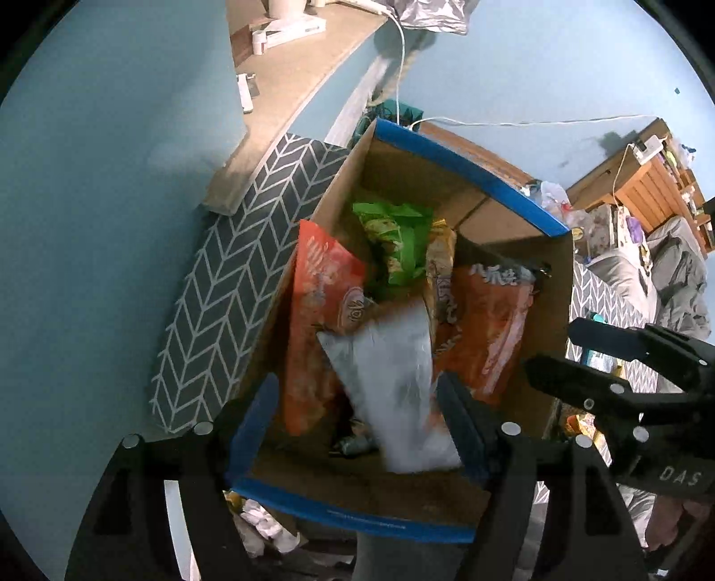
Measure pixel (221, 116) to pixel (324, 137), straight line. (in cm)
approx. 47.5 cm
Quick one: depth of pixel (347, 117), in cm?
approx. 75.8 cm
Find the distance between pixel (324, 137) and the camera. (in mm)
approx. 605 mm
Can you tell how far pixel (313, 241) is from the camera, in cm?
approx. 16.9 cm
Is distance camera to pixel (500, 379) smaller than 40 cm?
yes
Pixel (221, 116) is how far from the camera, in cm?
approx. 19.6 cm
